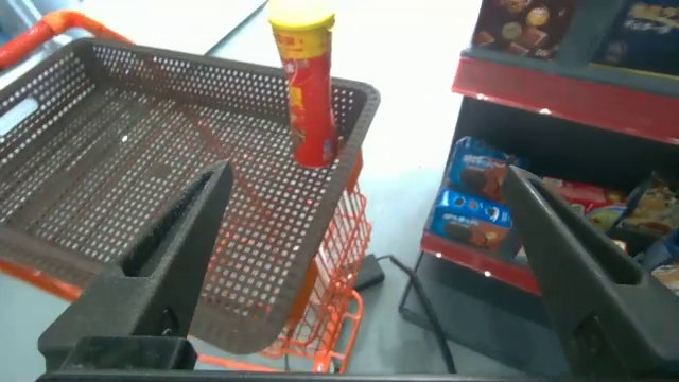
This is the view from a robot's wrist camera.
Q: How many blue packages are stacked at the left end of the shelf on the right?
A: There are two blue packages stacked there.
Q: How far back from the lens is the surface at (316, 69)? Use a full sentence.
A: The distance from the camera to the surface at (316, 69) is 13.9 inches.
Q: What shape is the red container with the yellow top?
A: A tall cylinder
Q: Find the depth of the yellow lid at (301, 15). Use a full sentence.
A: The distance from the camera to the yellow lid at (301, 15) is 12.5 inches.
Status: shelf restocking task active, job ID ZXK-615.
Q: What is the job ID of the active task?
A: The job ID is ZXK-615.
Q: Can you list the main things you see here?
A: I can see a brown perforated basket on an orange cart, a red canister with a yellow lid, a dark shelf with red edges holding packaged snacks, a black cable and two dark gripper fingers.
